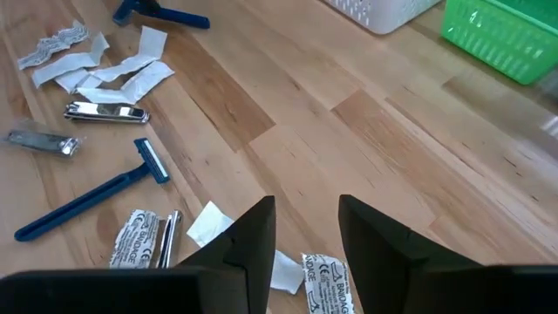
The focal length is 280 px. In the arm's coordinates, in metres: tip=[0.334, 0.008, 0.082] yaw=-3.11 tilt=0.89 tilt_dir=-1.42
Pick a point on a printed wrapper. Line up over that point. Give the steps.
Printed wrapper: pixel (324, 275)
Spot straight below the gripper: (320, 253)
Offset right in the picture ≈ 0.003 m
Offset up in the picture ≈ -0.015 m
Picture right, in the arm's axes = (cos(yaw), sin(yaw)) = (cos(-3.11), sin(-3.11)) = (-1.000, -0.032)
Picture up, in the arm's axes = (-sin(yaw), cos(yaw)) = (0.032, -1.000)
Move = offset right × picture right + offset up × picture up = 0.003 × (-1.000, -0.032) + (-0.015) × (0.032, -1.000) = (-0.003, 0.015) m
Goal = tip + move = (0.334, 0.008) + (-0.003, 0.015) = (0.331, 0.023) m
Length of the move = √((-0.003)² + 0.015²) = 0.015 m
Lined up before the move (within 0.02 m)? 0.015 < 0.02, so yes
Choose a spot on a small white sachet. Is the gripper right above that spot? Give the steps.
Small white sachet: pixel (207, 224)
Spot straight below the gripper: (320, 253)
Offset right in the picture ≈ -0.077 m
Offset up in the picture ≈ 0.018 m
Picture right, in the arm's axes = (cos(yaw), sin(yaw)) = (cos(-3.11), sin(-3.11)) = (-1.000, -0.032)
Picture up, in the arm's axes = (-sin(yaw), cos(yaw)) = (0.032, -1.000)
Move = offset right × picture right + offset up × picture up = -0.077 × (-1.000, -0.032) + 0.018 × (0.032, -1.000) = (0.078, -0.016) m
Goal = tip + move = (0.334, 0.008) + (0.078, -0.016) = (0.412, -0.008) m
Length of the move = √(0.078² + (-0.016)²) = 0.080 m
Lined up (within 0.02 m)? 0.080 ≥ 0.02, so no
